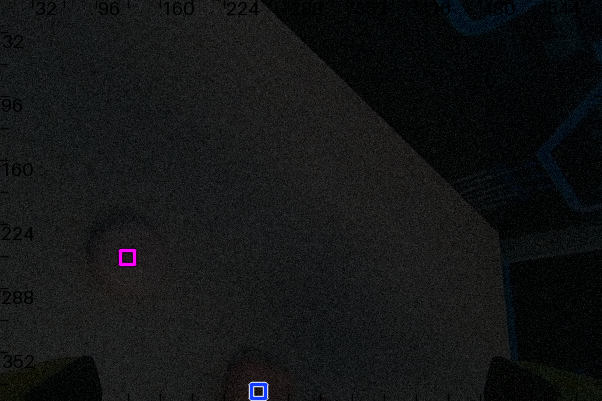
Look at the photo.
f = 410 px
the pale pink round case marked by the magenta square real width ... 4.7 centimetres.
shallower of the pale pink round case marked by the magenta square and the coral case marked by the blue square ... The pale pink round case.
